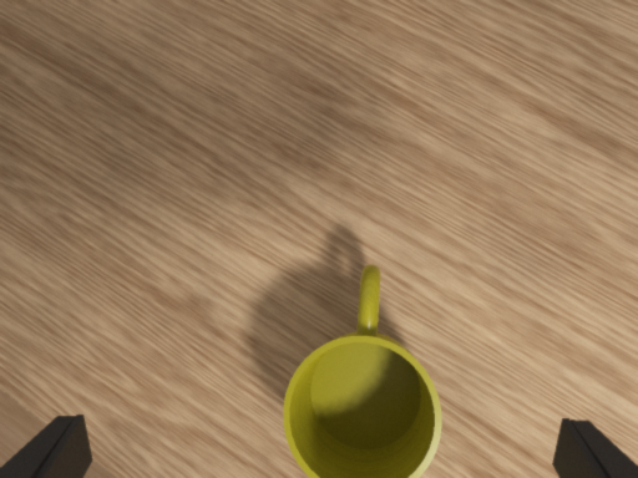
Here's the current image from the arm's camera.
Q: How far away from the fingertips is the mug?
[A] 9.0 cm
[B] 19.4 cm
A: B
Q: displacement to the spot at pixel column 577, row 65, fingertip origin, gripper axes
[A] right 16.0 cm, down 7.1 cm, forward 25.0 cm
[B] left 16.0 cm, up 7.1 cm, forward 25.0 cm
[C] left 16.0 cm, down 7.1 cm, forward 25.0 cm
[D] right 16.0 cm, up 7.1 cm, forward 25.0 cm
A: D
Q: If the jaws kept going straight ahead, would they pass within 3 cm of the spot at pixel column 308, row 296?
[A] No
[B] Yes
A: A
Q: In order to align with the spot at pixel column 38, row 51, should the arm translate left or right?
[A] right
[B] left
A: B
